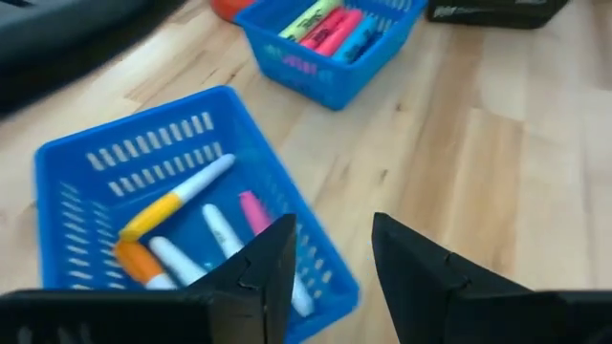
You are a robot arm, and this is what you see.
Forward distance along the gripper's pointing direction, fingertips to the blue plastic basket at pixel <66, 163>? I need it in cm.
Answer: 6.5 centimetres along the approach axis.
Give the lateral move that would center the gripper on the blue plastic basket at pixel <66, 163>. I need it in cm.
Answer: Close to 14.5 centimetres to the left.
